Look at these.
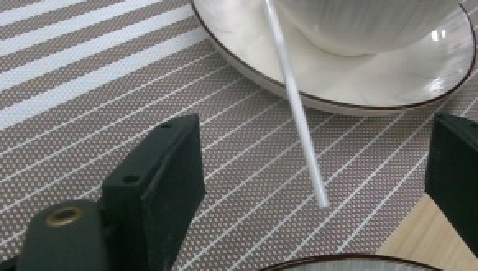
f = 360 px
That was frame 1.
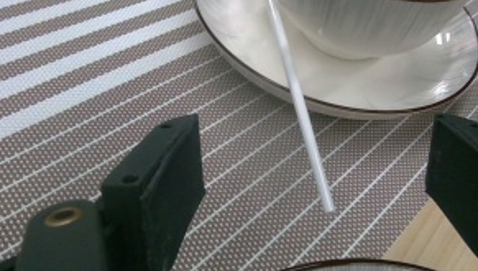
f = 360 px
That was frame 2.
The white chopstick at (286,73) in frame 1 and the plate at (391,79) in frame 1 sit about 3 in from each other.
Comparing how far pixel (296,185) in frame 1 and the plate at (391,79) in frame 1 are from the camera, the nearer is pixel (296,185) in frame 1.
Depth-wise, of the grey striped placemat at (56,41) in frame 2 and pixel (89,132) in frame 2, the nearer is pixel (89,132) in frame 2.
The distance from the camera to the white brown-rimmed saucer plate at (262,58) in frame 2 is 8 in.
